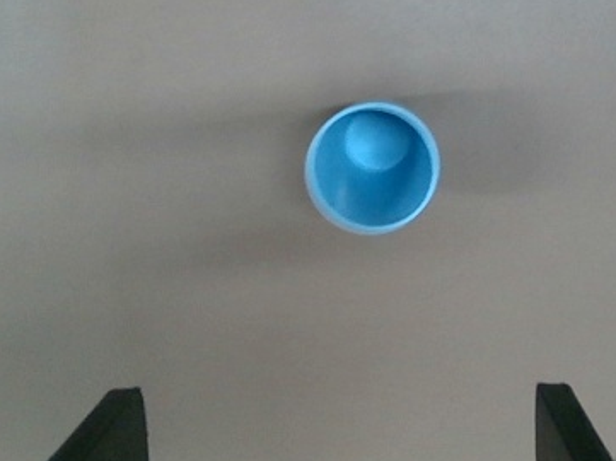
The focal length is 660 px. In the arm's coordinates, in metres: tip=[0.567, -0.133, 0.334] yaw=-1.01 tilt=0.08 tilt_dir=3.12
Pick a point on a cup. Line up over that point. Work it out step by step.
Cup: at (372, 169)
Going straight down, the gripper lands at: (385, 155)
Gap right in the image ≈ -0.009 m
Gap up in the image ≈ -0.011 m
Image right, in the arm's axes = (cos(yaw), sin(yaw)) = (cos(-1.01), sin(-1.01)) = (0.532, -0.847)
Image up, in the arm's axes = (-sin(yaw), cos(yaw)) = (0.847, 0.532)
Move = gap right × image right + gap up × image up = -0.009 × (0.532, -0.847) + (-0.011) × (0.847, 0.532) = (-0.014, 0.002) m
Goal = tip + move = (0.567, -0.133) + (-0.014, 0.002) = (0.553, -0.131) m
Length of the move = √((-0.014)² + 0.002²) = 0.014 m
Lined up to begin with (within 0.02 m)? 0.014 < 0.02, so yes
